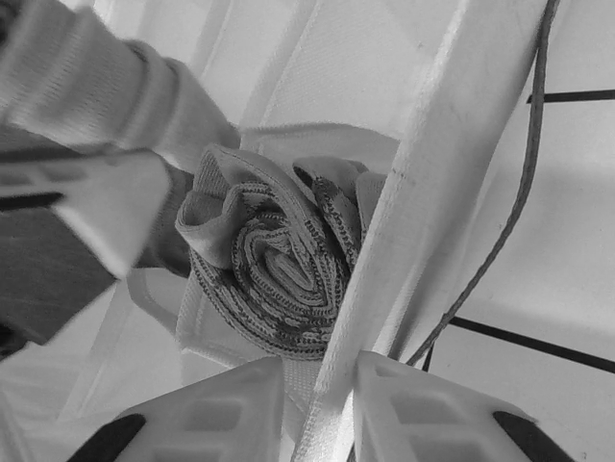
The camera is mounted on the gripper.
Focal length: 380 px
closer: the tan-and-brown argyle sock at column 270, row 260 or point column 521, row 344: the tan-and-brown argyle sock at column 270, row 260
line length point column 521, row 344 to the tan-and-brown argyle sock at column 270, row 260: 4.2 inches
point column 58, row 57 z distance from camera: 3.7 inches
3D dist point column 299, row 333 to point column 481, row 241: 3.9 inches
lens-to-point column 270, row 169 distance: 4.4 inches
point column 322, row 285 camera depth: 4.3 inches
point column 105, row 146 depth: 4.5 inches
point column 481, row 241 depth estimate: 6.4 inches
